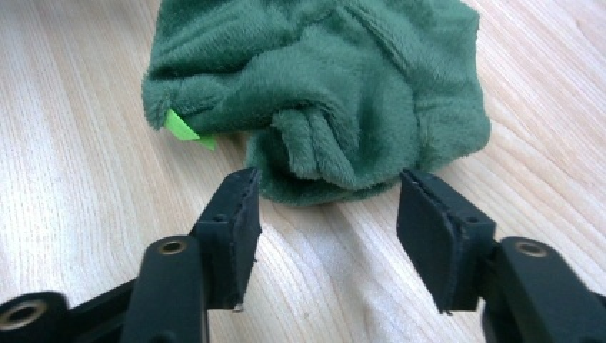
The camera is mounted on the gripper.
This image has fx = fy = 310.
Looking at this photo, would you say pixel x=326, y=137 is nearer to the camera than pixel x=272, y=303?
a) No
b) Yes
b
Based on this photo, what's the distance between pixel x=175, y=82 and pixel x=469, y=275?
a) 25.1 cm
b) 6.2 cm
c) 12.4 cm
c
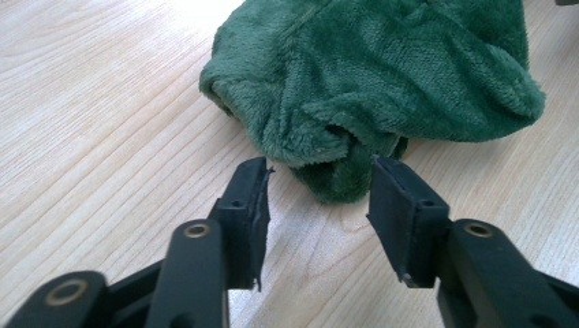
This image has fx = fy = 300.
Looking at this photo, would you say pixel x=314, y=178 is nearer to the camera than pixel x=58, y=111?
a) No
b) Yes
b
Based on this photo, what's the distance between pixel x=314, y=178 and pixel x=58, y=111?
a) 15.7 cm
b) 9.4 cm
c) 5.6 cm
a
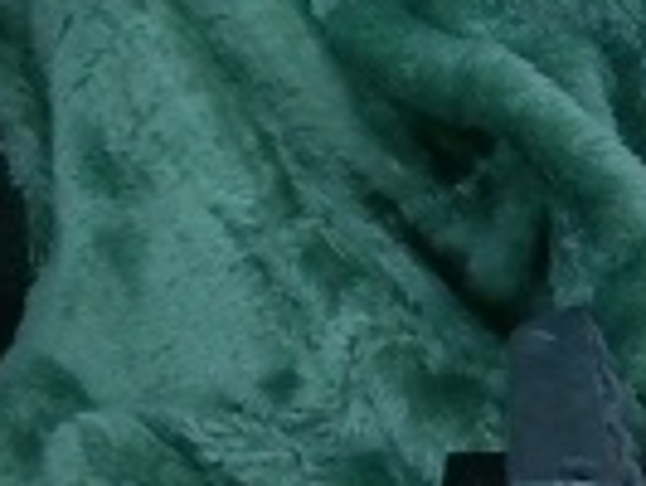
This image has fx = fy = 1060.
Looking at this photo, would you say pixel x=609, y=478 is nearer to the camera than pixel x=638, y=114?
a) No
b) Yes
b
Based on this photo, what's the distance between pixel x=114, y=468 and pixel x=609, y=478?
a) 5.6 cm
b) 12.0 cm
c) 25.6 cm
a
